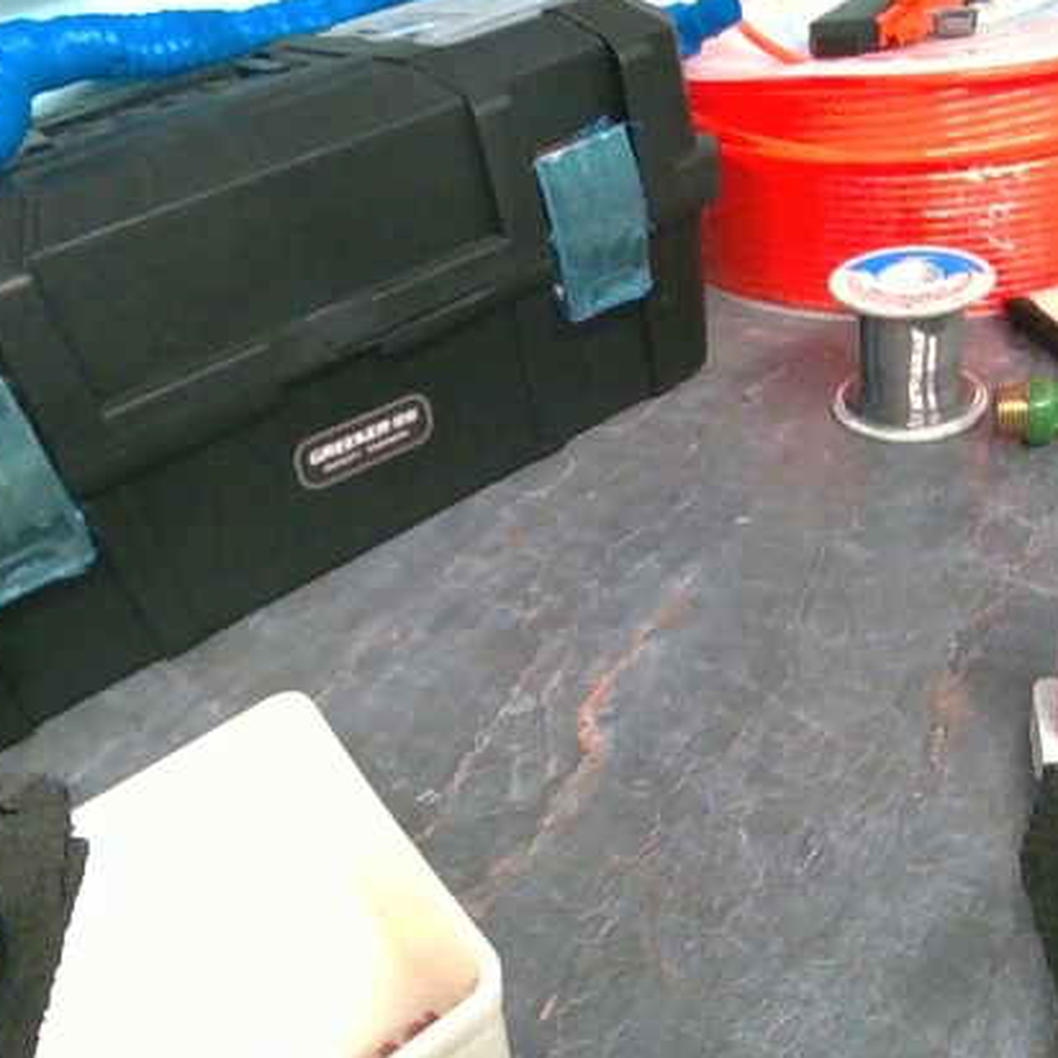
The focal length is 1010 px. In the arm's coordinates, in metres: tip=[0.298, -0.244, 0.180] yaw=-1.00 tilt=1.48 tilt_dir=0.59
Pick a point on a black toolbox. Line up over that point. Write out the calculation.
Black toolbox: pixel (55, 414)
Spot straight below the gripper: below the image
Error right in the image ≈ -0.179 m
Error up in the image ≈ 0.235 m
Image right, in the arm's axes = (cos(yaw), sin(yaw)) = (cos(-1.00), sin(-1.00)) = (0.540, -0.841)
Image up, in the arm's axes = (-sin(yaw), cos(yaw)) = (0.841, 0.540)
Move = error right * image right + error up * image up = -0.179 * (0.540, -0.841) + 0.235 * (0.841, 0.540) = (0.101, 0.277) m
Goal = tip + move = (0.298, -0.244) + (0.101, 0.277) = (0.399, 0.033) m
Length of the move = sqrt(0.101^2 + 0.277^2) = 0.295 m
Lined up before moving (within 0.02 m)? 0.295 >= 0.02, so no
